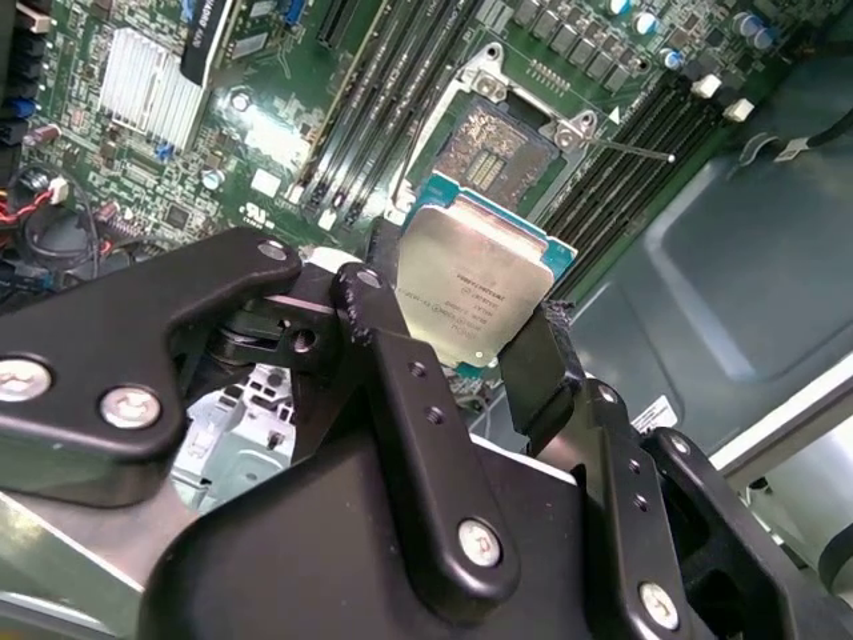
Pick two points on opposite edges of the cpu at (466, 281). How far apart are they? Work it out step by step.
True span ≈ 4.2 cm
Edge pixels: (399, 242), (529, 317)
Apparent span = √((529 − 399)² + (317 − 242)²) = 150 px
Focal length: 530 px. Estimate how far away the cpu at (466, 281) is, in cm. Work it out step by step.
Depth = focal length × true span / apparent span = 530 × 4.2 / 150 = 14.8 cm
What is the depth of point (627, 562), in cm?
7.2
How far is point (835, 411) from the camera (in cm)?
15.3
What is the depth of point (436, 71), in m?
0.244
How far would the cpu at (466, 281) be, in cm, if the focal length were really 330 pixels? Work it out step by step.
Depth = focal length × true span / apparent span = 330 × 4.2 / 150 = 9.2 cm
